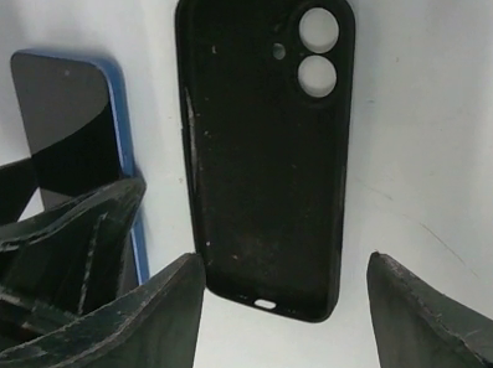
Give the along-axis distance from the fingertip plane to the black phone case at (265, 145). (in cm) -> 8 cm.
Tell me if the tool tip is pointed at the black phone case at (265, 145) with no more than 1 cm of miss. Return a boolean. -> false
